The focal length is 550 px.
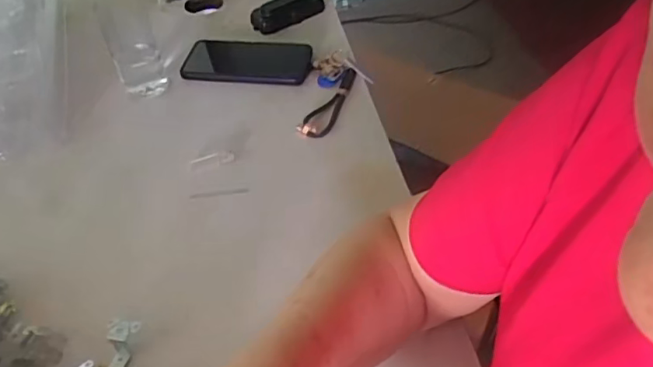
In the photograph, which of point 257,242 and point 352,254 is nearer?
point 352,254

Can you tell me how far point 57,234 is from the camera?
58.4 centimetres

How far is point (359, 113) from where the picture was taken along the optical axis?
2.232 ft

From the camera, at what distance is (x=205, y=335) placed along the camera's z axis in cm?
49.9

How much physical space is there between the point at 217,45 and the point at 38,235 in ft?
1.19

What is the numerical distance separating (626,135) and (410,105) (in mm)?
1617

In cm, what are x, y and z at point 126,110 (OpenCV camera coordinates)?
(-26.4, -9.7, 72.6)

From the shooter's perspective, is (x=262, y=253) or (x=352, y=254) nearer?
(x=352, y=254)

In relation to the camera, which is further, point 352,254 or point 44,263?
point 44,263

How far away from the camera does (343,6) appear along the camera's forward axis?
8.063 feet

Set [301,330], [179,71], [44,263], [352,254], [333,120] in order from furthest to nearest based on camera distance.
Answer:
[179,71], [333,120], [44,263], [352,254], [301,330]

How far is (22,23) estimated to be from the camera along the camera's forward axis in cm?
58.6

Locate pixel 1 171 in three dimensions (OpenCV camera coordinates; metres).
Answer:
(-0.367, -0.014, 0.620)

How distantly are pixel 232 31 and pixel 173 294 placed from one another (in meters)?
0.42

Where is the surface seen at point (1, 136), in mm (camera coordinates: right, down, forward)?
(-361, -52, 612)

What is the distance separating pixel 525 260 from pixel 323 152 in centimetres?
33.2

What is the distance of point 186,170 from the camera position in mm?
611

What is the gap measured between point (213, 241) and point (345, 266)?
257mm

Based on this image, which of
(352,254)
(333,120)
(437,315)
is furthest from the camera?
(333,120)

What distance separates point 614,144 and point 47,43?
597 mm

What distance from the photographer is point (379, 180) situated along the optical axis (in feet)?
2.02

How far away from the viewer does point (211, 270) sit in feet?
1.96

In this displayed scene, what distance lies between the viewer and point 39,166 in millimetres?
639
